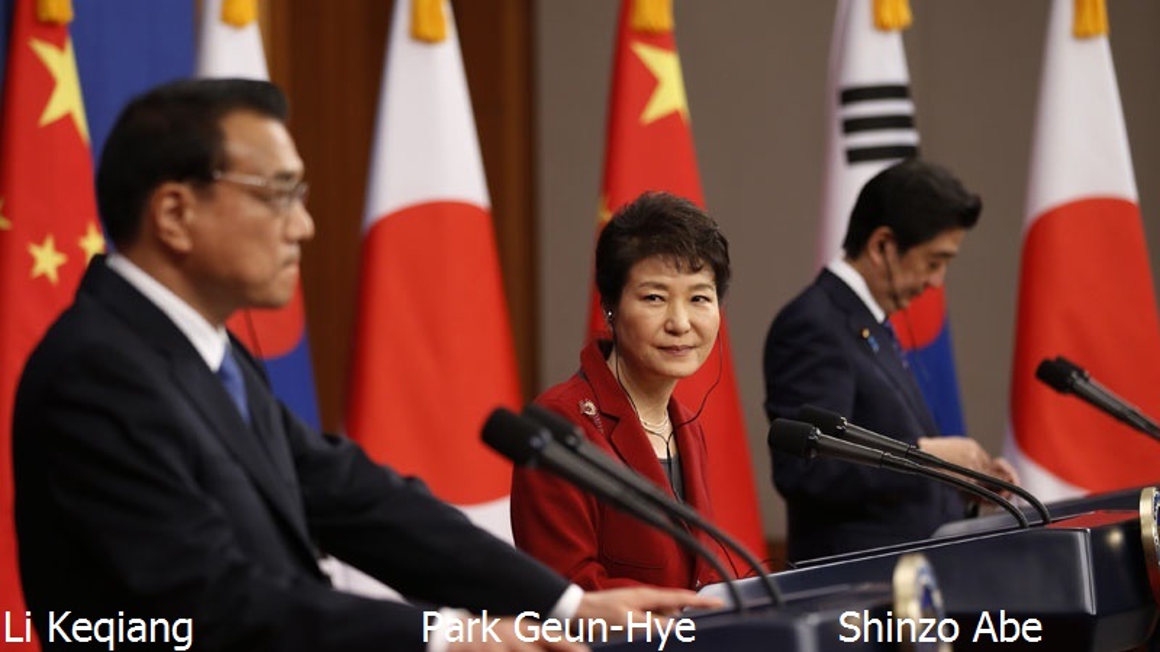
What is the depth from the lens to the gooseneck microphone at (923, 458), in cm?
512.1
